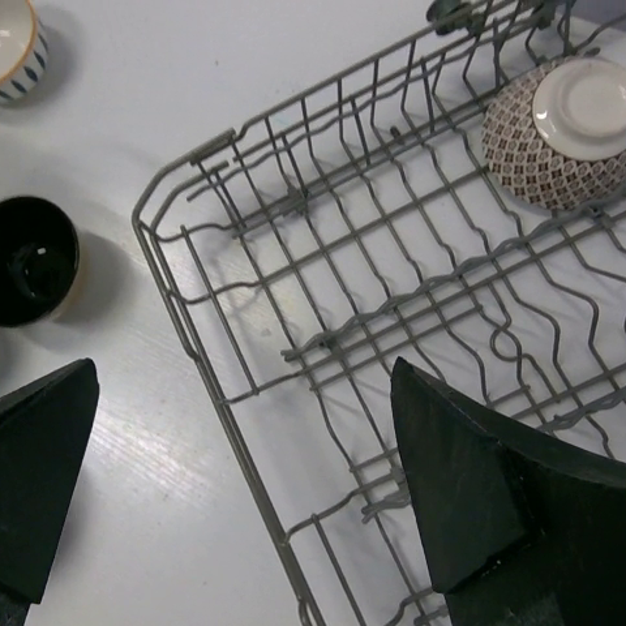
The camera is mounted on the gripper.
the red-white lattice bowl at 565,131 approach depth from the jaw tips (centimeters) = 23.9
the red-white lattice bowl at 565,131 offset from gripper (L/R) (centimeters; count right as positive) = 21.4
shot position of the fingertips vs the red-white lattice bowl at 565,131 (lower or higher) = lower
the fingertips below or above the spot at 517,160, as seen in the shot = below
